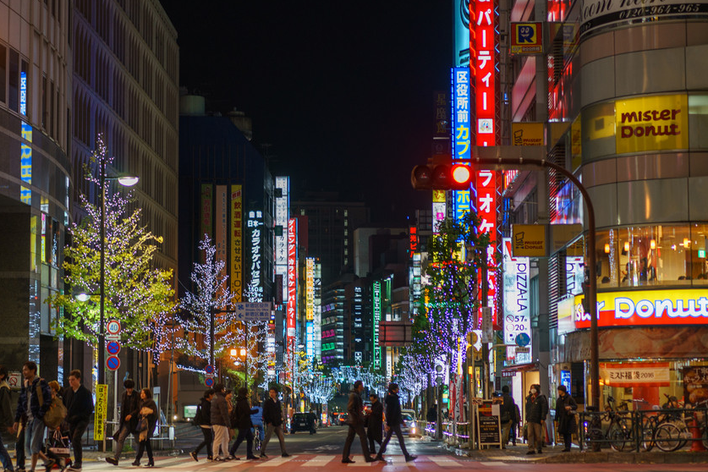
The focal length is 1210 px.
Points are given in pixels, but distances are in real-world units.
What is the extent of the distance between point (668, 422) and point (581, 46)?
17463 mm

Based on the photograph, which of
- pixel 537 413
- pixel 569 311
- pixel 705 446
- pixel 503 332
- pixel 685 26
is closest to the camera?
pixel 705 446

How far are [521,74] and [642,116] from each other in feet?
63.1

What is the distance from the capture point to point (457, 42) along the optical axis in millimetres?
78553

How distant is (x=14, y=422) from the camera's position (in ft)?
68.9

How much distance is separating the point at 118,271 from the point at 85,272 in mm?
1597

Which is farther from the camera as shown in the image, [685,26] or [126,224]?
[126,224]

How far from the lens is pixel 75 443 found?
71.9ft

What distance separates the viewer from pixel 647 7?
124 ft

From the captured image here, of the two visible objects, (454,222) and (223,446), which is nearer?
(223,446)

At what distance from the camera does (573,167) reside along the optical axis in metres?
42.5

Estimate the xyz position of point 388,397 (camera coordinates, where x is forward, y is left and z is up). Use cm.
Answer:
(2706, -77, -360)

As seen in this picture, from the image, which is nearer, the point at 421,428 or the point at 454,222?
the point at 454,222

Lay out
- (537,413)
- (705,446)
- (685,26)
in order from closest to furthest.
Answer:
(705,446)
(537,413)
(685,26)

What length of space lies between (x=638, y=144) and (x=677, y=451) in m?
14.6

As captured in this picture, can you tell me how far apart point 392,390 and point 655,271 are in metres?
13.6

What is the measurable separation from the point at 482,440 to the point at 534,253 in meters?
10.6

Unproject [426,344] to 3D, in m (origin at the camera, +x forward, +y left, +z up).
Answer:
(74.74, -4.49, -6.71)

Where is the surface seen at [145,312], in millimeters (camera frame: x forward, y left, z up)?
(45953, 7955, -2928)

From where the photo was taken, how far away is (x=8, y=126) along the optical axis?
126ft

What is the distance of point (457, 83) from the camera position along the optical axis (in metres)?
67.4

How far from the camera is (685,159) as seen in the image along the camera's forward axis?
1457 inches

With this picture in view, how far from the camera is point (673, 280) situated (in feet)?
122
